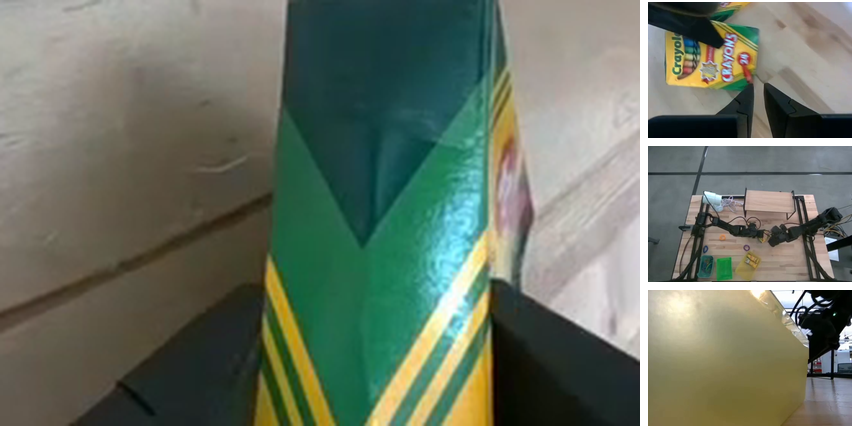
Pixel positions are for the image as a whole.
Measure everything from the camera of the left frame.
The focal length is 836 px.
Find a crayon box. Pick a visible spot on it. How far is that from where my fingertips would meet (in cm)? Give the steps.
Where the fingertips would meet: pixel (372, 312), depth ≈ 11.0 cm
Crayon box: pixel (382, 276), depth ≈ 8.9 cm
Ahead = object depth − fingertip depth = 8.9 − 11.0 = -2.1 cm
Right of the fingertips ≈ -0.1 cm
Down from the fingertips ≈ -0.7 cm
Straight-line distance = √(ahead² + right² + down²) = √((-2.1)² + (-0.1)² + (-0.7)²) = 2.2 cm
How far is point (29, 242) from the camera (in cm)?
11.1
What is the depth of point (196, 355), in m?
0.081
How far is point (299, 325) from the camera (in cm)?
8.8
